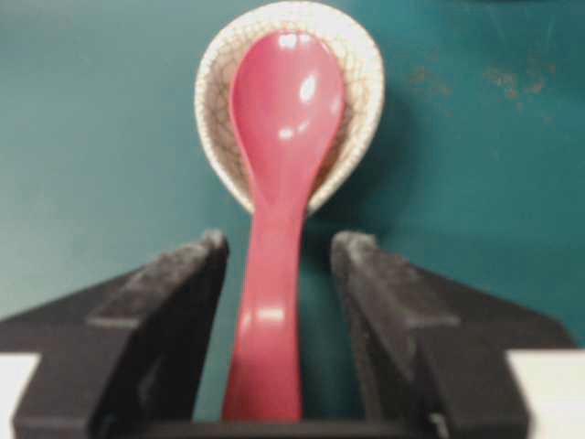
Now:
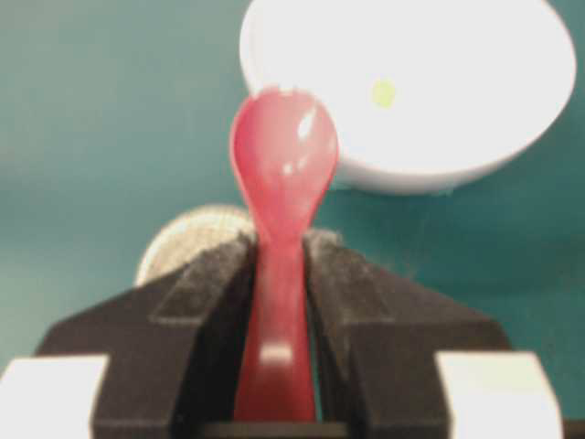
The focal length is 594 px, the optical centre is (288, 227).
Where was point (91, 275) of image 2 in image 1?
[138, 100]
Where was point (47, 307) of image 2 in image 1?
[87, 135]
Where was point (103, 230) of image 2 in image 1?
[149, 53]
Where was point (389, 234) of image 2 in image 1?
[503, 44]
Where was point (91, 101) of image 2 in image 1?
out of view
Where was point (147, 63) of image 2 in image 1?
out of view
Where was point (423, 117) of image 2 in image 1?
out of view
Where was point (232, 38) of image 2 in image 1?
out of view
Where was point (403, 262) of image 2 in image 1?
[524, 74]
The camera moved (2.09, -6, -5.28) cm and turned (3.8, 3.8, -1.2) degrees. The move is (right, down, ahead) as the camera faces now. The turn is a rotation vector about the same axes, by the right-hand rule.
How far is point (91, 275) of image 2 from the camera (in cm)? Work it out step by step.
Same point in image 1: (138, 100)
Lens distortion: small
Corrected for the turn = (138, 100) rotated by (-3.8, -3.8, 1.2) degrees = (100, 135)
Parallax in y = 135 - 275 = -140 px
Pixels from centre = 135 - 227 = -92 px
Depth = (focal length * move down - pixels from centre * move ahead) / parallax = (594 * (-6) - (-92) * (-5.28)) / (-140) = (-3564 - 485.76) / (-140) = -4049.76 / (-140) = 28.9 cm
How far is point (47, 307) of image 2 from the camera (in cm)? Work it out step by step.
Same point in image 1: (87, 135)
Lens distortion: small
Corrected for the turn = (87, 135) rotated by (-3.8, -3.8, 1.2) degrees = (46, 169)
Parallax in y = 169 - 307 = -138 px
Pixels from centre = 169 - 227 = -58 px
Depth = (focal length * move down - pixels from centre * move ahead) / parallax = (594 * (-6) - (-58) * (-5.28)) / (-138) = (-3564 - 306.24) / (-138) = -3870.24 / (-138) = 28.0 cm
